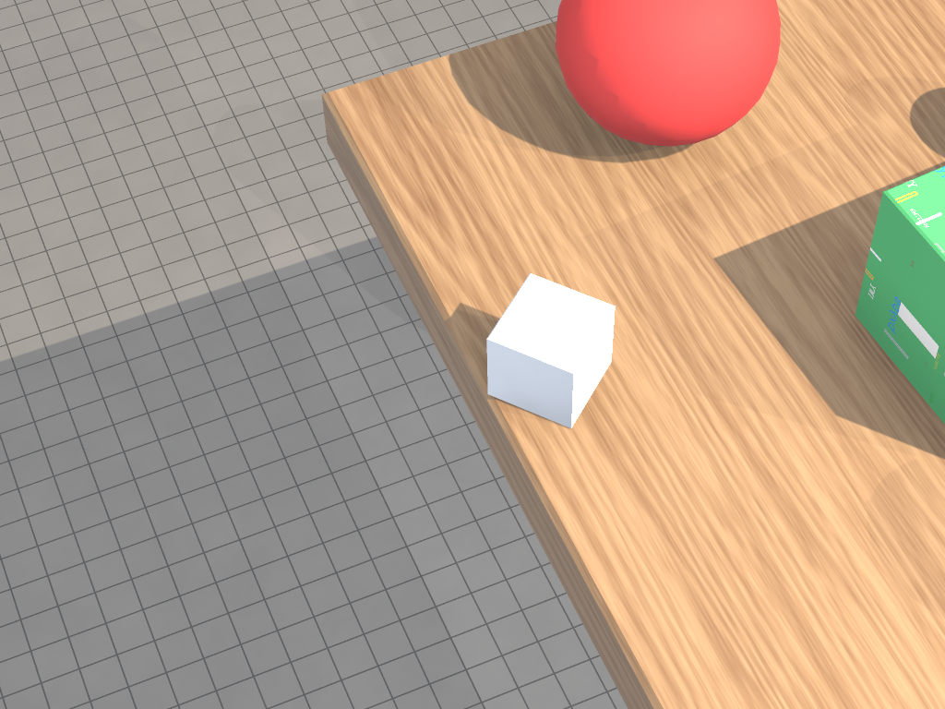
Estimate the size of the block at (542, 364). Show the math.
True span ≈ 4.2 cm
Edge pixels: (525, 408), (573, 289)
Span in pixels = √((573 − 525)² + (408 − 289)²) = 128 px
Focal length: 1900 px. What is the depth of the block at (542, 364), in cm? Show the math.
Depth = focal length × true span ÷ span in pixels = 1900 × 4.2 ÷ 128 = 62.3 cm
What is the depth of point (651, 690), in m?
0.556
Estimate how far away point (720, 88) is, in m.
0.644
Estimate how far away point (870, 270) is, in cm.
61.7
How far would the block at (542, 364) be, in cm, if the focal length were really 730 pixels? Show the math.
Depth = focal length × true span ÷ span in pixels = 730 × 4.2 ÷ 128 = 24.0 cm
